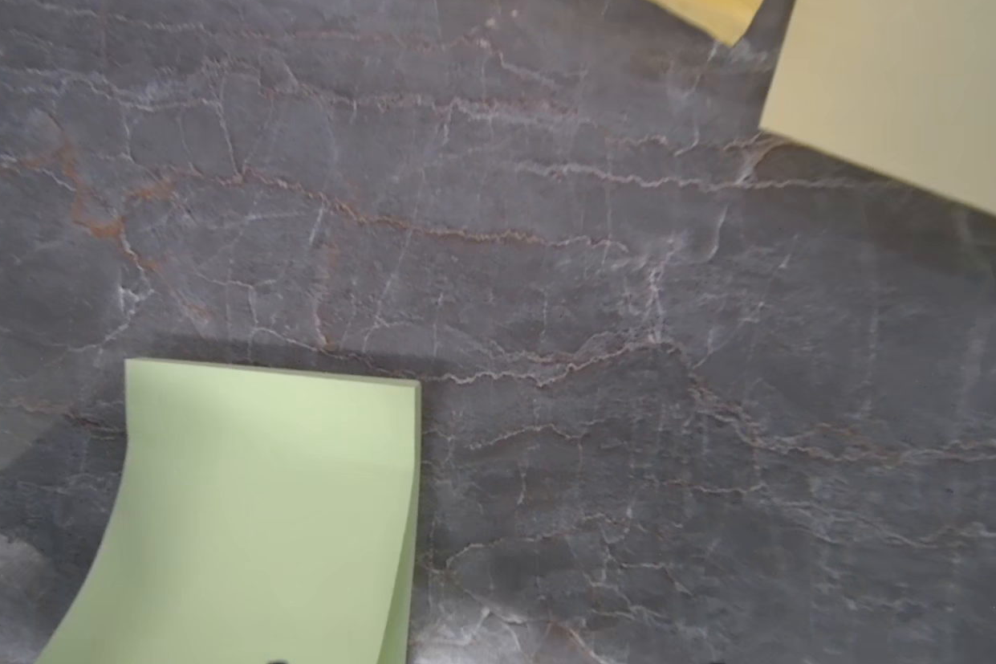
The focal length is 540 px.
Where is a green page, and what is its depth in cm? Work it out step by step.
Location: (254, 560)
Edges: (109, 521), (412, 567)
Apparent span = sqrt((412 - 109)**2 + (567 - 521)**2) = 306 px
True span ~ 8.3 cm
Distance = focal length * true span / apparent span = 540 * 8.3 / 306 = 14.6 cm
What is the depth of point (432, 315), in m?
0.142
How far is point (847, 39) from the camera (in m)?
0.132
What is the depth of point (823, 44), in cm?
13.2
